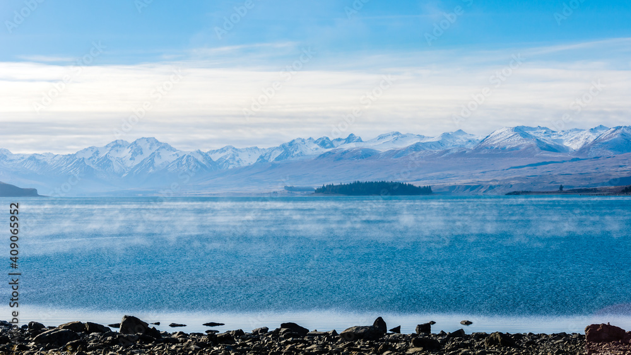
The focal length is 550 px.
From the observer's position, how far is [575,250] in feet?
141

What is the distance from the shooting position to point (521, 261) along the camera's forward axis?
36688 millimetres

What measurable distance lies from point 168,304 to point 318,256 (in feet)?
61.5

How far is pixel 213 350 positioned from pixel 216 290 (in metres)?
11.8

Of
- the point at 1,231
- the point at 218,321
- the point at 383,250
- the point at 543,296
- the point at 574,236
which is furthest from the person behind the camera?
the point at 1,231

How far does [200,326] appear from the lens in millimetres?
19297

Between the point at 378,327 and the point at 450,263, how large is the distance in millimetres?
20030

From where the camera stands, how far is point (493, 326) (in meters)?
19.1

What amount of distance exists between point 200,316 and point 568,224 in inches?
2654

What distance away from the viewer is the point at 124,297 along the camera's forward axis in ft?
81.1

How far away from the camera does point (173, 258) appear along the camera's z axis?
39.2m

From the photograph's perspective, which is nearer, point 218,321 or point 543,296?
point 218,321

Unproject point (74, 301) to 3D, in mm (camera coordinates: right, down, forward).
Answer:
(-10337, 5324, 23688)

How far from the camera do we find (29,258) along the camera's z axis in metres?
41.0

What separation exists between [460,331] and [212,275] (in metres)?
17.3

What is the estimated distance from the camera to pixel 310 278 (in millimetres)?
29922

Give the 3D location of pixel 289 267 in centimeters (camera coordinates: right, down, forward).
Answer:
(-165, 563, 3475)

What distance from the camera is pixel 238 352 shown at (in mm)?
14250

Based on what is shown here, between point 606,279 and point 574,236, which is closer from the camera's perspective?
point 606,279

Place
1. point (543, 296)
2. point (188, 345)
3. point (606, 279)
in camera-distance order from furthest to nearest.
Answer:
point (606, 279) > point (543, 296) > point (188, 345)

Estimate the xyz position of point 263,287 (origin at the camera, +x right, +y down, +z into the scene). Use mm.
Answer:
(-2533, 5372, 26906)

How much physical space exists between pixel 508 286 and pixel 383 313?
8.31m

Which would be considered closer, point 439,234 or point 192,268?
point 192,268
